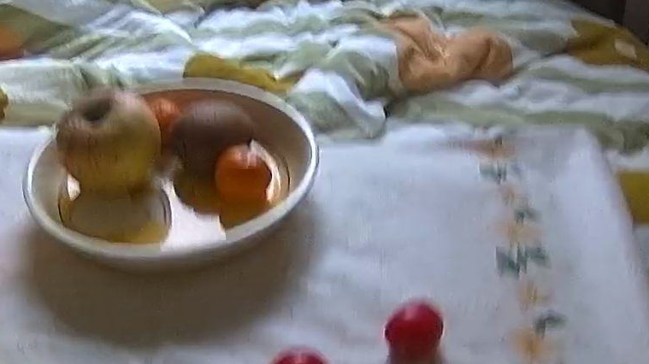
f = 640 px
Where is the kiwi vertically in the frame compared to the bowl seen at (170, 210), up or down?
Up
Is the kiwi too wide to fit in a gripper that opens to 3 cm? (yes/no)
Yes
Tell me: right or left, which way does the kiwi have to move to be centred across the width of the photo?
Right
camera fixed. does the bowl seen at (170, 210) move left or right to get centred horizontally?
Right
